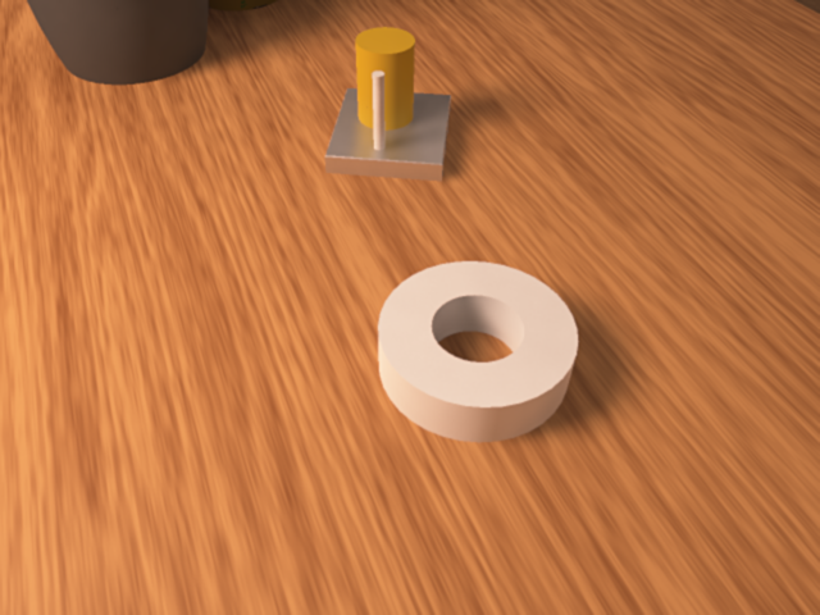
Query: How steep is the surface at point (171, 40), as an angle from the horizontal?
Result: 80 deg
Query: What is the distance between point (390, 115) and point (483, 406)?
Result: 18 cm
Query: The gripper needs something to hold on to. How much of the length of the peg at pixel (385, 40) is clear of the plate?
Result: 4 cm
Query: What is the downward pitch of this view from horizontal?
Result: 45 deg
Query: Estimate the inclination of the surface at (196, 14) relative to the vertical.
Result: 8 deg
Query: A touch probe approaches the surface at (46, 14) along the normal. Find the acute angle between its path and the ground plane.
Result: 6 deg
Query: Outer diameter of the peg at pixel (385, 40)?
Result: 3 cm
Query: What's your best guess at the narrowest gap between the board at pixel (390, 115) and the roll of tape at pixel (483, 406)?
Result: 8 cm
